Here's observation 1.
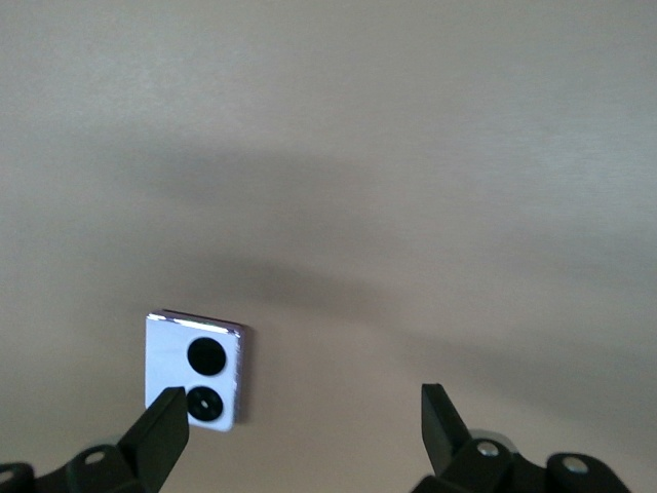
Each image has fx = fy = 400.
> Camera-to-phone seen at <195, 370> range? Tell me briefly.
Somewhere near 29.5 centimeters.
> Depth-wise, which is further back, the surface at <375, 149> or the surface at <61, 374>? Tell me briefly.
The surface at <61, 374> is farther.
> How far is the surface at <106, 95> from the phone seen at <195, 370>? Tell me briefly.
20.9 centimeters
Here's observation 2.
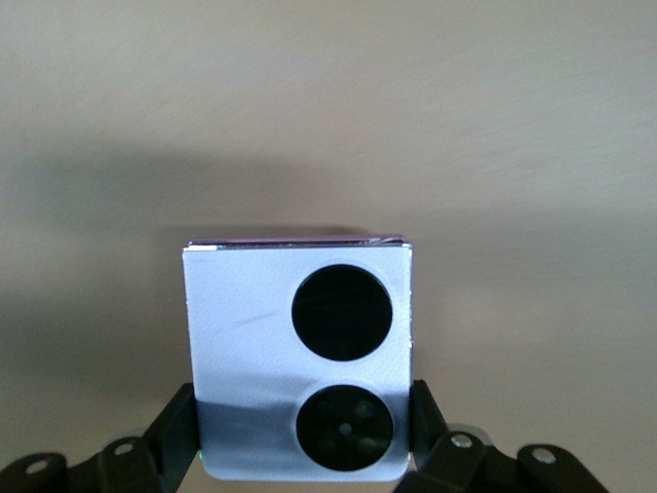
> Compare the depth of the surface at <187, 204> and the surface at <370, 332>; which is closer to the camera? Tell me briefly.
Looks like the surface at <370, 332>.
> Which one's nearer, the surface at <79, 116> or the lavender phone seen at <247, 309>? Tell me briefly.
I'd say the lavender phone seen at <247, 309>.
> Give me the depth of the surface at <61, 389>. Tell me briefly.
18.0 centimeters from the camera.
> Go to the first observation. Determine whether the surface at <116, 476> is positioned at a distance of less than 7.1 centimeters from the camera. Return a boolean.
false
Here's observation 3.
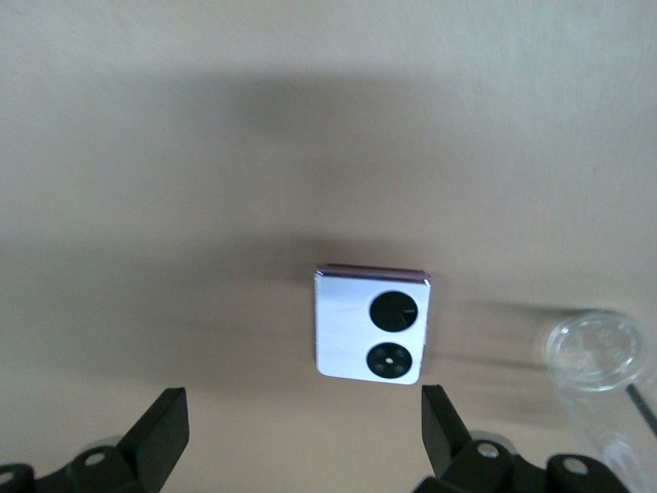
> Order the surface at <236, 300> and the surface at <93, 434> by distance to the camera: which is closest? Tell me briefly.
That would be the surface at <236, 300>.
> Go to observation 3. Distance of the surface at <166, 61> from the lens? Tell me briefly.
About 23.5 centimeters.
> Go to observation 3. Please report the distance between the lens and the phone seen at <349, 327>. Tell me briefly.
Looks like 27.6 centimeters.
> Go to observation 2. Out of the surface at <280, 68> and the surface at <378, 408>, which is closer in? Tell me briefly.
That's the surface at <378, 408>.
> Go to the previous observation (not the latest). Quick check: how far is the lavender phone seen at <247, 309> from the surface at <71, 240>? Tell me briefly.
My estimate is 9.5 centimeters.
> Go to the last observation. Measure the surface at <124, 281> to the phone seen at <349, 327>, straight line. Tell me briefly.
That's roughly 18.0 centimeters.
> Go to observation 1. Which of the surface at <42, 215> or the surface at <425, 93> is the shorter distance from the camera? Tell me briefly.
The surface at <425, 93>, by the look of it.
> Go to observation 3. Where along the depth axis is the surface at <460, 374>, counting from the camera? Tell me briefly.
About 28.9 centimeters from the camera.
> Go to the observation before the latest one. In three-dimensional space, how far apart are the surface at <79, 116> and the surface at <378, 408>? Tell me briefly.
Looks like 15.7 centimeters.
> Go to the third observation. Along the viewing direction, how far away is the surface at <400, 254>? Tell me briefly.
That's 25.9 centimeters.
